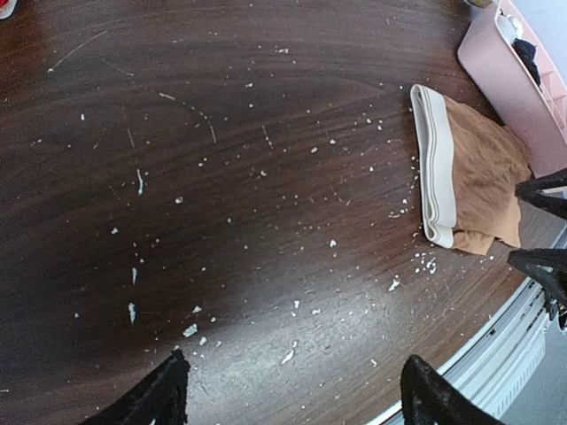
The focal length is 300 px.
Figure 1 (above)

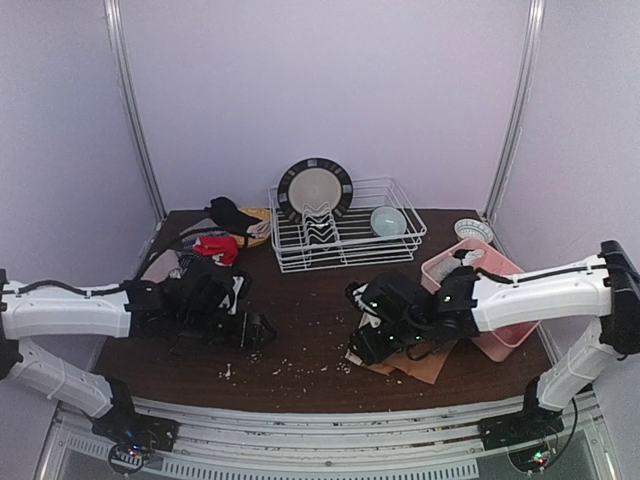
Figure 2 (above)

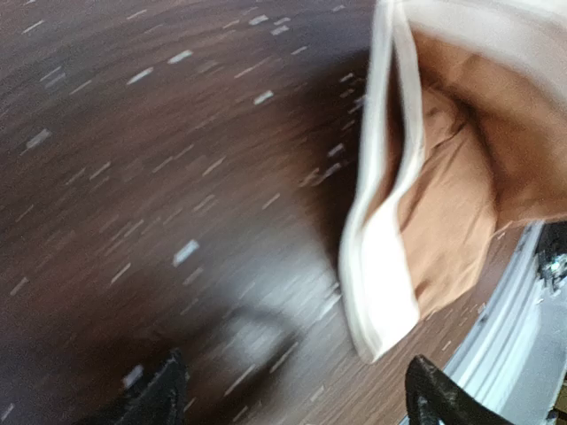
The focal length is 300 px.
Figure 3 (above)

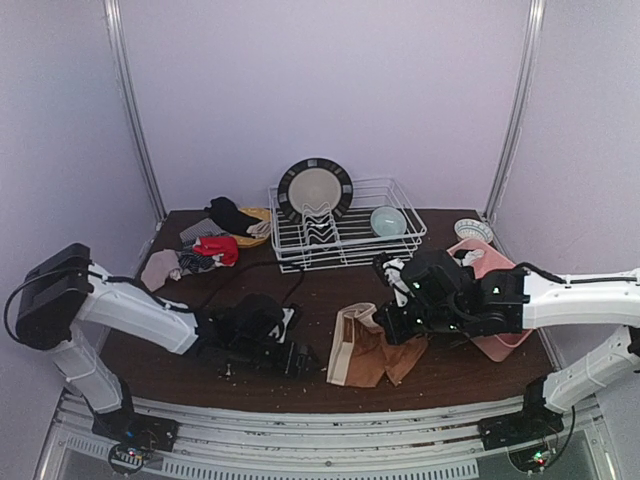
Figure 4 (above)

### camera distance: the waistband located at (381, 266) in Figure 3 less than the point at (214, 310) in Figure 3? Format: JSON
{"estimate": false}

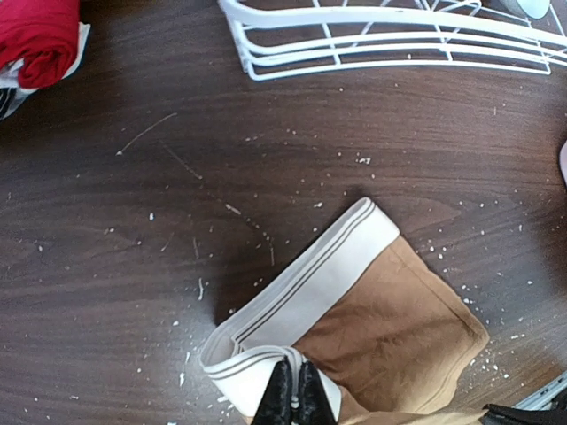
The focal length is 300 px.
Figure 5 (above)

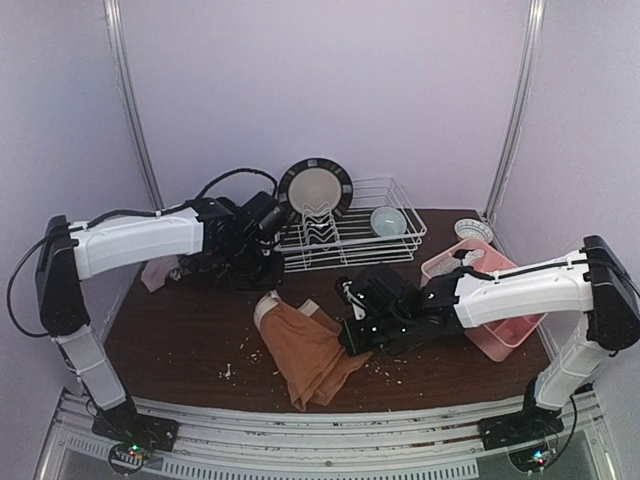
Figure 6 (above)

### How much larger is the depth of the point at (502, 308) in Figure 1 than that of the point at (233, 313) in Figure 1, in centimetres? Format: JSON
{"estimate_cm": 11.5}

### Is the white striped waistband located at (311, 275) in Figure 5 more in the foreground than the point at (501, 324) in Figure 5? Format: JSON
{"estimate": true}

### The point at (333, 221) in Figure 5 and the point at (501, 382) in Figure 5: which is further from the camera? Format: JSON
{"estimate": "point at (501, 382) in Figure 5"}

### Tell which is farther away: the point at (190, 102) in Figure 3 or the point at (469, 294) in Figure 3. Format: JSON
{"estimate": "point at (469, 294) in Figure 3"}

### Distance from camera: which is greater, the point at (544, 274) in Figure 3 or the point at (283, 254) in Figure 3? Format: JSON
{"estimate": "point at (544, 274) in Figure 3"}

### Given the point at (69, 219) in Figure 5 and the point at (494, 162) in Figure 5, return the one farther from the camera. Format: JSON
{"estimate": "point at (494, 162) in Figure 5"}

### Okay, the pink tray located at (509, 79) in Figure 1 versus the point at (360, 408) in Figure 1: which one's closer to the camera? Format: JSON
{"estimate": "point at (360, 408) in Figure 1"}

